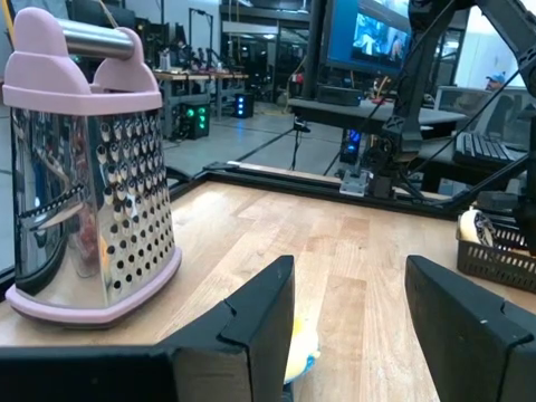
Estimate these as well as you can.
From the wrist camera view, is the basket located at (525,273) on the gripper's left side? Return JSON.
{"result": false}
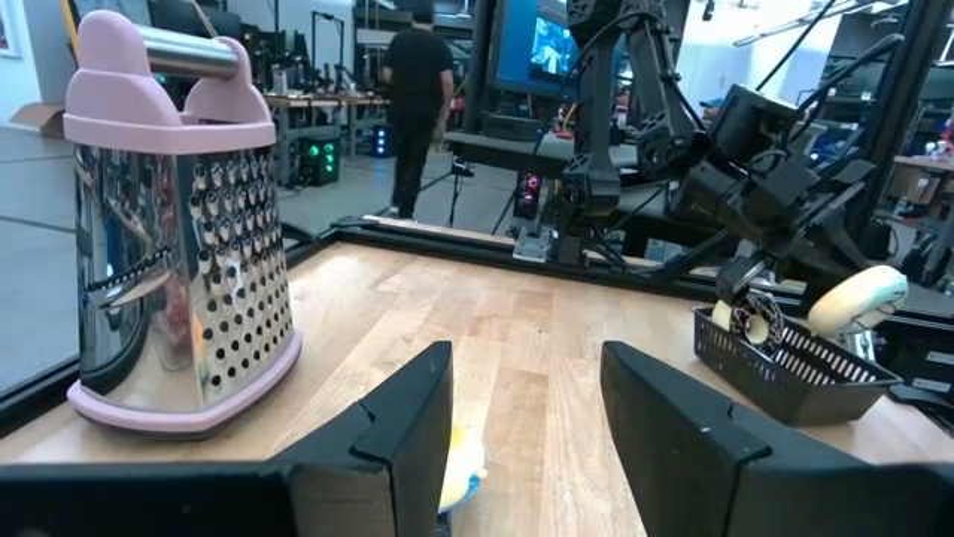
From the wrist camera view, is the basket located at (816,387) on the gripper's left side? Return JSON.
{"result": false}
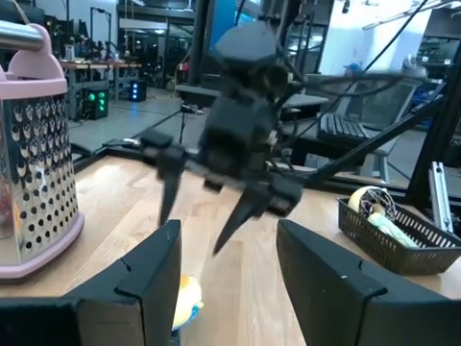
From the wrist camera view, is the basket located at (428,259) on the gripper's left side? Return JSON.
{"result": false}
